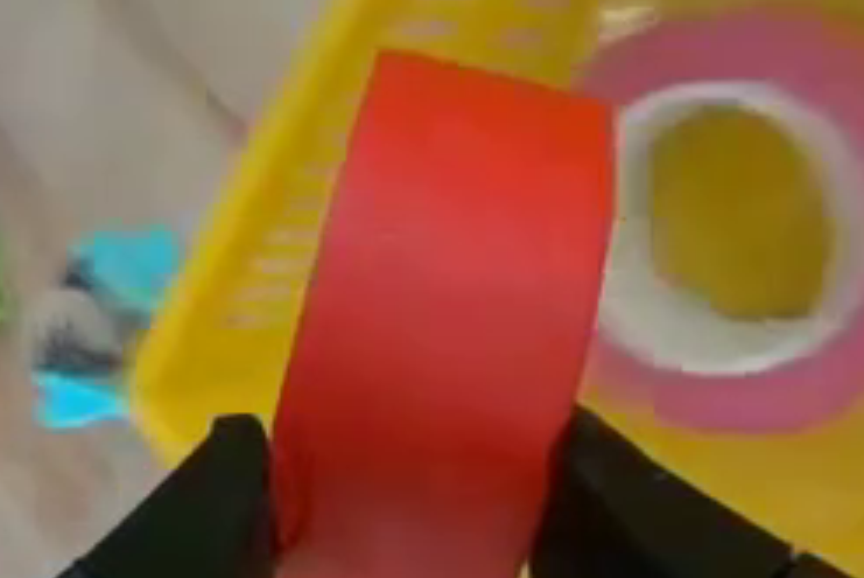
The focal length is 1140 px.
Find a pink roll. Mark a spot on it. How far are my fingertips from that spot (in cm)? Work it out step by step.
Where the fingertips would meet: pixel (423, 483), depth ≈ 10.9 cm
Pink roll: pixel (725, 373), depth ≈ 16.2 cm
Forward = object depth - fingertip depth = 16.2 - 10.9 = 5.3 cm
Right of the fingertips ≈ 4.8 cm
Down from the fingertips ≈ -0.7 cm
Total distance = √(forward² + right² + down²) = √(5.3² + 4.8² + (-0.7)²) = 7.2 cm
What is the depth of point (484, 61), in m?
0.178
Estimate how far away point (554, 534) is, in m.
0.093
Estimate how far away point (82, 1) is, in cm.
27.1
